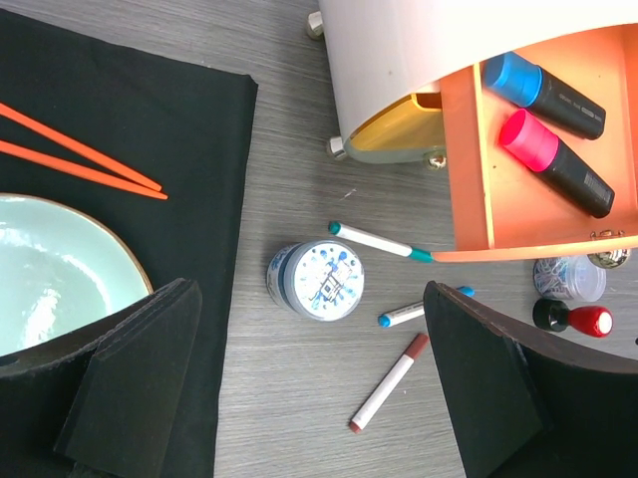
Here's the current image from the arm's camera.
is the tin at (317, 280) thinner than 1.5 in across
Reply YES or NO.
NO
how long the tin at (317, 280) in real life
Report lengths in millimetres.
86 mm
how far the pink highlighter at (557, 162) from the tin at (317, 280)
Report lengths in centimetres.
18.0 cm
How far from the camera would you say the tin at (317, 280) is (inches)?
12.0 in
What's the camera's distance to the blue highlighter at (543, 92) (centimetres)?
23.6 cm
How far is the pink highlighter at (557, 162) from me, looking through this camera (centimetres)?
24.0 cm
